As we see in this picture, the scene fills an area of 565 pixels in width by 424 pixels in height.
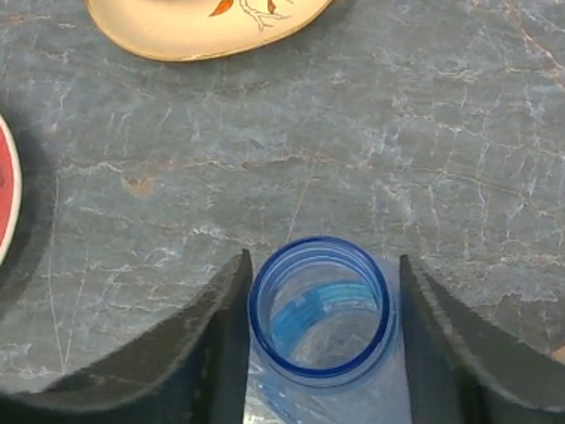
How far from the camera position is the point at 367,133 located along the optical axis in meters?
0.371

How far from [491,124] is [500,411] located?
328 mm

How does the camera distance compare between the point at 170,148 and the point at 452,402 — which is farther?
the point at 170,148

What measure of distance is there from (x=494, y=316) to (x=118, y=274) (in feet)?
0.734

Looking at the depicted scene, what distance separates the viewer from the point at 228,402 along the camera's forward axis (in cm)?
10.9

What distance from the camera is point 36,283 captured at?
1.220 ft

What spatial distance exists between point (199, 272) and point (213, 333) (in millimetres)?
262

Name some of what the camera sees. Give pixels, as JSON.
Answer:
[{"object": "blue bottle", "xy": [320, 314]}]

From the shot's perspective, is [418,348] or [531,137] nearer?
[418,348]

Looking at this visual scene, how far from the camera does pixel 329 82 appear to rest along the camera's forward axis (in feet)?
1.276

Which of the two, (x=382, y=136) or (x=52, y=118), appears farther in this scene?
(x=52, y=118)

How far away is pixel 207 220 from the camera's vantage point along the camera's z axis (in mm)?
368

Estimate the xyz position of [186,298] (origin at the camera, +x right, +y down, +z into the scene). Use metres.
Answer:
(-0.056, 0.051, 0.353)

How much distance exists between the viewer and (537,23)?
0.380 m

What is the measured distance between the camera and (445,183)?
1.151ft

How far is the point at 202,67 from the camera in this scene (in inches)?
16.10

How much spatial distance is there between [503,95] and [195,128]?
0.669 feet

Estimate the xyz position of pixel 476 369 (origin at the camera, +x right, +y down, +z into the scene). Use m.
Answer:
(0.026, 0.021, 0.078)
